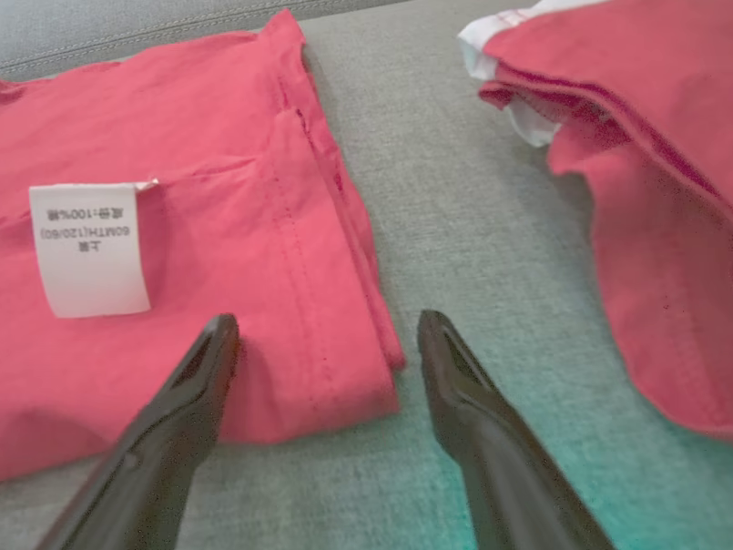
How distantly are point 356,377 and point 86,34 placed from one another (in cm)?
46.0

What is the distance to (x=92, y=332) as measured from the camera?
11.0 centimetres

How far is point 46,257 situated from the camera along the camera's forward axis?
103mm

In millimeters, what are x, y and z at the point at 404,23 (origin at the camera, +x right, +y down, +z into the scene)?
(20, -136, 248)

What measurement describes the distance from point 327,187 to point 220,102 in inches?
3.55

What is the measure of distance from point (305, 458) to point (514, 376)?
0.051 metres

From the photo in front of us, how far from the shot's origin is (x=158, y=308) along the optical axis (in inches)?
4.51

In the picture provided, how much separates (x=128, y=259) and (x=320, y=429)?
6.4 cm

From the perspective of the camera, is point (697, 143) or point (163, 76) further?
point (163, 76)

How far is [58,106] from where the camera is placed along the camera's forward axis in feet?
0.669

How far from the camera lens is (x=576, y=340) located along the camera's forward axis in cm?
11.1

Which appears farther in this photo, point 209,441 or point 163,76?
point 163,76

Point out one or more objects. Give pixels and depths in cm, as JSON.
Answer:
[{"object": "label", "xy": [89, 245], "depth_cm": 10.5}]

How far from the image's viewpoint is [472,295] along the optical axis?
0.392ft

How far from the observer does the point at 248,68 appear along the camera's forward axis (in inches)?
8.14

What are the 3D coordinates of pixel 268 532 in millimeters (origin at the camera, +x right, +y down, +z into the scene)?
(-20, 51, 86)

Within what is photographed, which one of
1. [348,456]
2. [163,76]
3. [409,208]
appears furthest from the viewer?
[163,76]

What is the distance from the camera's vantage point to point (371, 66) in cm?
20.6
